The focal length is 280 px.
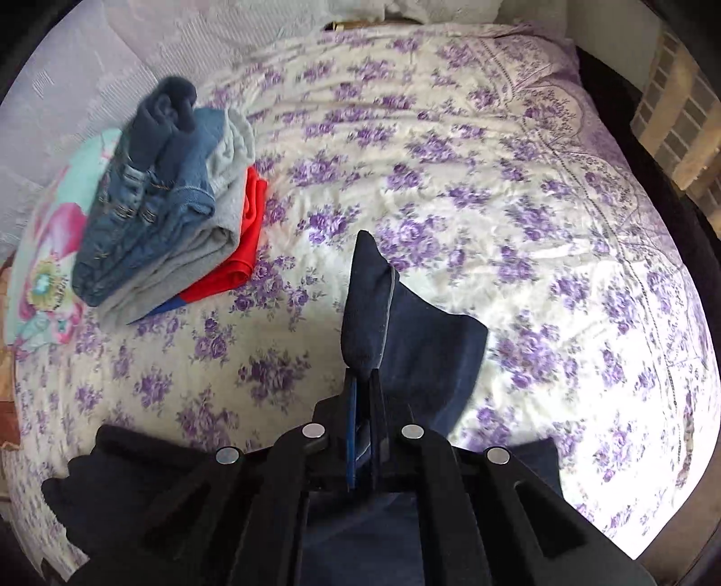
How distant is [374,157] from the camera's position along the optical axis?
1.035 ft

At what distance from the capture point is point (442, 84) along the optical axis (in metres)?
0.323

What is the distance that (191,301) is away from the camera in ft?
0.871

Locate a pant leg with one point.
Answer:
(367, 310)

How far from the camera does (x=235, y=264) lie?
25.2 centimetres

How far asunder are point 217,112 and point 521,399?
40.6cm

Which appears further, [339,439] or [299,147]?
[299,147]

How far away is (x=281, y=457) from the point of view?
6.3 cm

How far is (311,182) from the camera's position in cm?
31.1

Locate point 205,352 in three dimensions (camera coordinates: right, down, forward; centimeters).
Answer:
(-15.8, 4.6, 24.5)

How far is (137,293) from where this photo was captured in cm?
24.1

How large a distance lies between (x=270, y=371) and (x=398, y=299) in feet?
0.419

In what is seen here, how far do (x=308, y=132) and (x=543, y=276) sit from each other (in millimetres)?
354

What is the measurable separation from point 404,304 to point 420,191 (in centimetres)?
14.7

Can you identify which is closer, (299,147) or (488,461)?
(488,461)

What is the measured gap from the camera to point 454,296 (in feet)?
0.808

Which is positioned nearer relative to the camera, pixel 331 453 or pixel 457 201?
pixel 331 453

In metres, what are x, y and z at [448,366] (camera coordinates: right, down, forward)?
(0.067, 0.047, 0.207)
